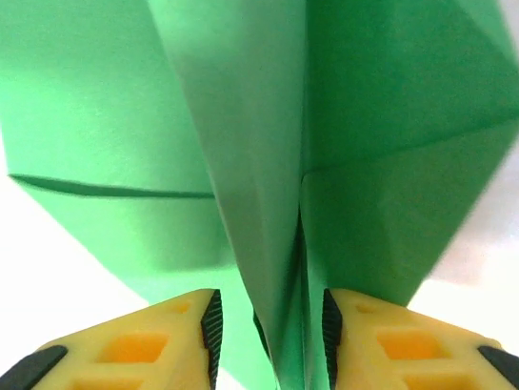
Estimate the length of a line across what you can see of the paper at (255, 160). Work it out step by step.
True size ≈ 13.4 cm
Edge pixels: (8, 160), (499, 160)
Size in the image = 499 − 8 = 491 px
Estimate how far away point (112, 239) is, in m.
0.112
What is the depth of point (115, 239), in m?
0.111
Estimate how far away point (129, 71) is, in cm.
9.3
